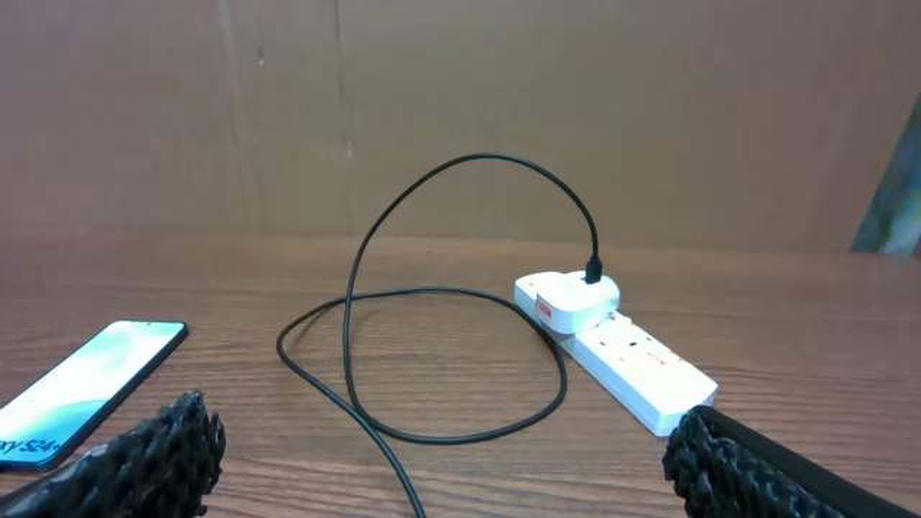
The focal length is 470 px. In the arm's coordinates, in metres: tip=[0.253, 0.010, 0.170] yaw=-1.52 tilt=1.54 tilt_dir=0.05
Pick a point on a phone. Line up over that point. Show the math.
Phone: at (52, 416)
Where the gripper would land: below the picture
Offset right in the picture: about -0.286 m
Offset up in the picture: about 0.170 m
Picture right, in the arm's axes = (cos(yaw), sin(yaw)) = (cos(-1.52), sin(-1.52)) = (0.051, -0.999)
Picture up, in the arm's axes = (-sin(yaw), cos(yaw)) = (0.999, 0.051)
Move = offset right * picture right + offset up * picture up = -0.286 * (0.051, -0.999) + 0.170 * (0.999, 0.051) = (0.155, 0.294) m
Target = tip + move = (0.253, 0.010) + (0.155, 0.294) = (0.408, 0.304) m
Length of the move = sqrt(0.155^2 + 0.294^2) = 0.332 m
Lined up to begin with (within 0.02 m)? 0.332 >= 0.02, so no
